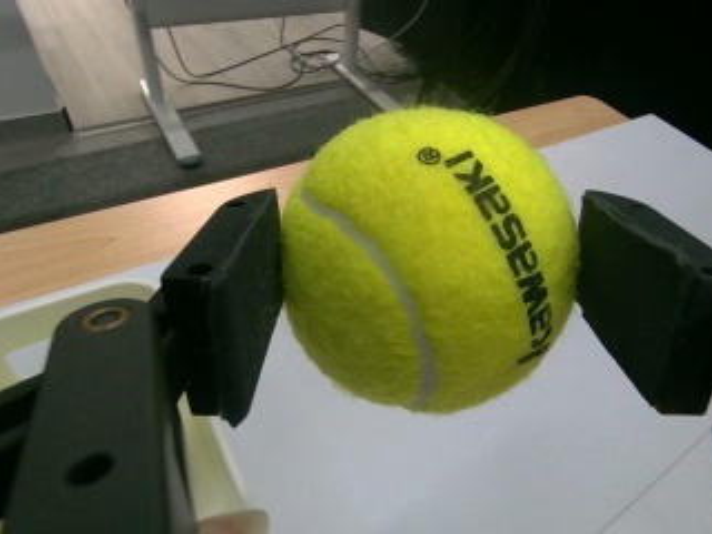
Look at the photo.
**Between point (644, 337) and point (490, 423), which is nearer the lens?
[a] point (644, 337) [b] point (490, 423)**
a

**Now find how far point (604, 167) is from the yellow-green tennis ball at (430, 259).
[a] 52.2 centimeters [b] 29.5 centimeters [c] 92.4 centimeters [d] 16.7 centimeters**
a

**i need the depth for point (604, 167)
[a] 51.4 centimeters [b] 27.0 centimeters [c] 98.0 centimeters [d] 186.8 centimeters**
a

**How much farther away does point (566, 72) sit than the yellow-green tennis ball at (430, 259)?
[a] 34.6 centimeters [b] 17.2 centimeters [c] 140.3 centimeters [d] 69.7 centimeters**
c

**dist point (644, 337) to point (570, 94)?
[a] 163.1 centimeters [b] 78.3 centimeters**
a

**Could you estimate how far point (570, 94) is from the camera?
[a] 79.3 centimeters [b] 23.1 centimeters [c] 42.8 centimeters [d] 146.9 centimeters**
d

